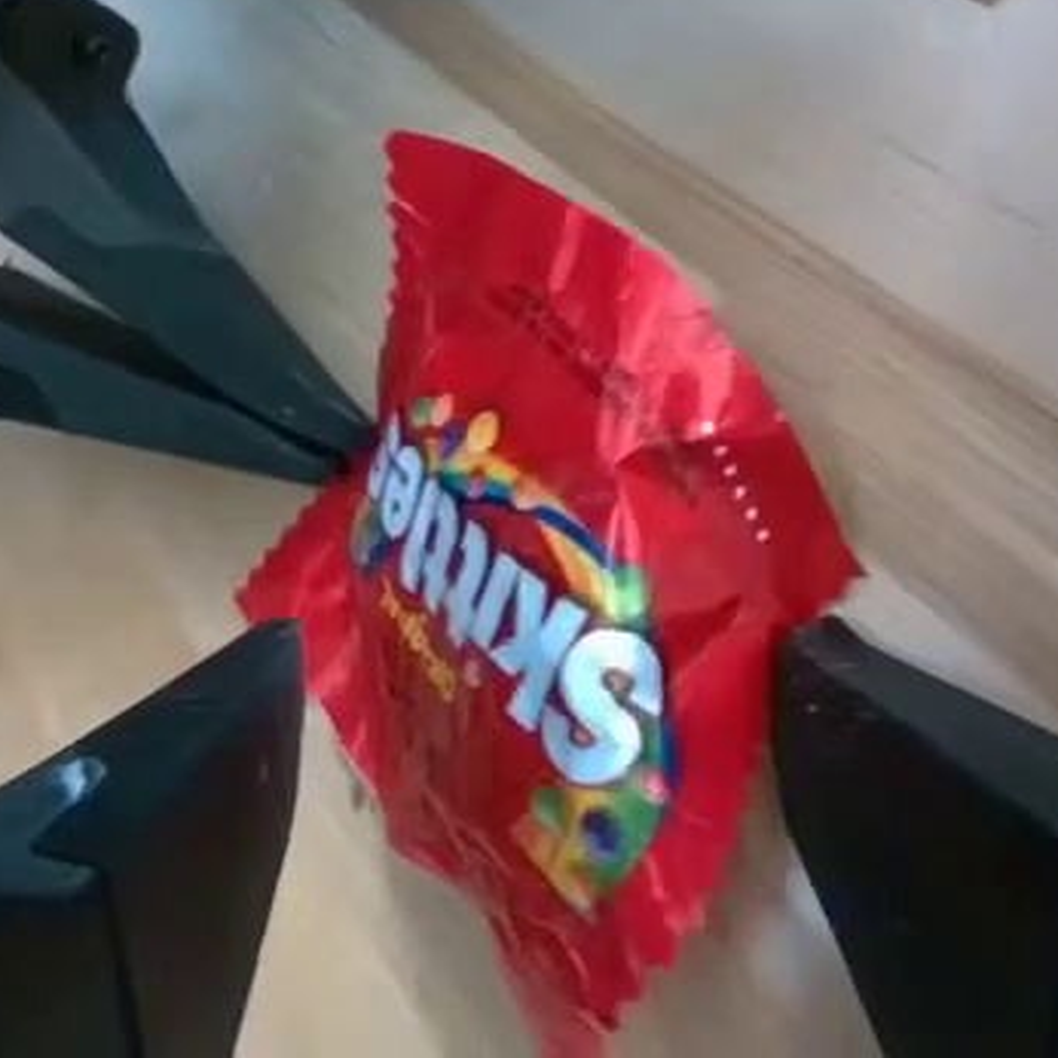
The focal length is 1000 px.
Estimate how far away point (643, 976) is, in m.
0.097
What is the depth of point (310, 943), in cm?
12.7
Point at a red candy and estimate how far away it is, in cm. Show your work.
Location: (545, 582)
Endpoints: (403, 852), (663, 262)
Size in the image = sqrt((663 - 403)^2 + (852 - 262)^2) = 645 px
Actual size ≈ 7.4 cm
Distance = focal length * actual size / size in the image = 1000 * 7.4 / 645 = 11.5 cm
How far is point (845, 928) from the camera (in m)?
0.091
